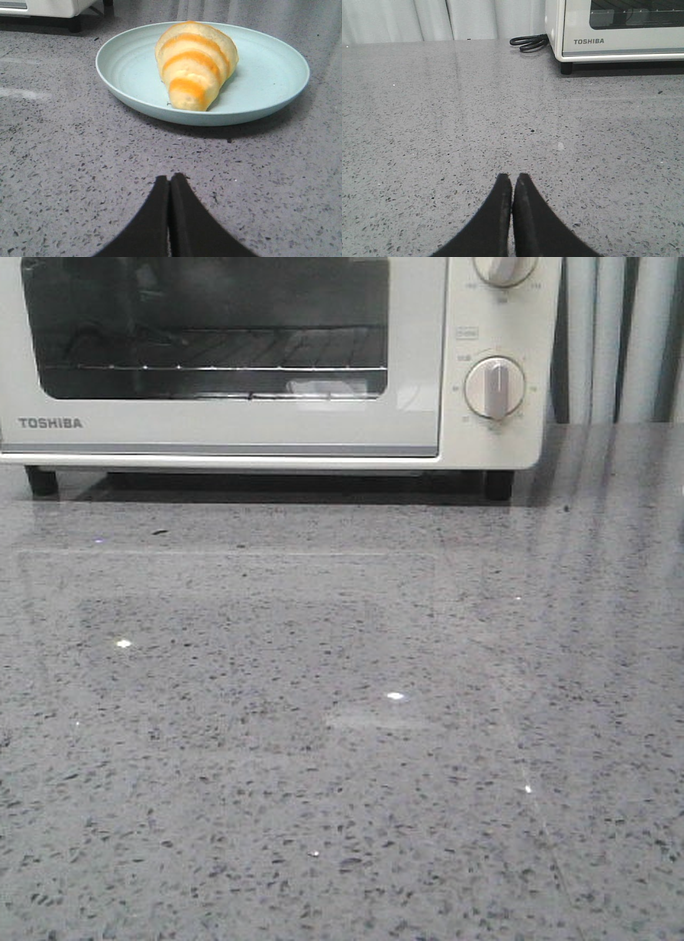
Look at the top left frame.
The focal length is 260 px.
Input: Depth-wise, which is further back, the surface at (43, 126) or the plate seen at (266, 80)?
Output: The plate seen at (266, 80)
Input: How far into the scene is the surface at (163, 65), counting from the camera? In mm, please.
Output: 243 mm
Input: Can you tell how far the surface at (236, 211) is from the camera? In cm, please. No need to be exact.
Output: 15 cm
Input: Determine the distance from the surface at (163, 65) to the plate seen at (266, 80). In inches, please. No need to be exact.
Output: 4 in
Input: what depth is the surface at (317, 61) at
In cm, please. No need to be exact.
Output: 31 cm
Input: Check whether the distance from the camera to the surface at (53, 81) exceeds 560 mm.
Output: No
